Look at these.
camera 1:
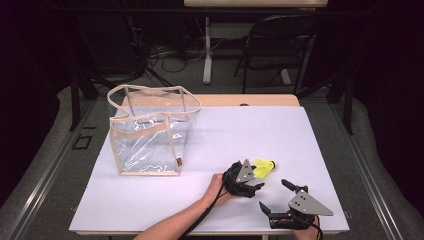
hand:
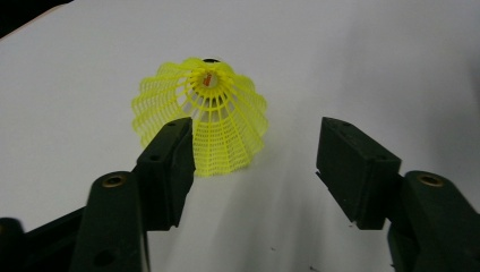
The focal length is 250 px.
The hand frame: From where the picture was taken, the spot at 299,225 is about 11.5 cm away.
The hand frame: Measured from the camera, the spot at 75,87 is 21.1 cm away.
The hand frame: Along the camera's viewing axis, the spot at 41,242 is 5.7 cm out.
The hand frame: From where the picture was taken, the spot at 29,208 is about 14.0 cm away.
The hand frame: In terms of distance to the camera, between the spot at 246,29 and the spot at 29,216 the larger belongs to the spot at 246,29.
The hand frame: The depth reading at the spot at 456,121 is 13.7 cm.
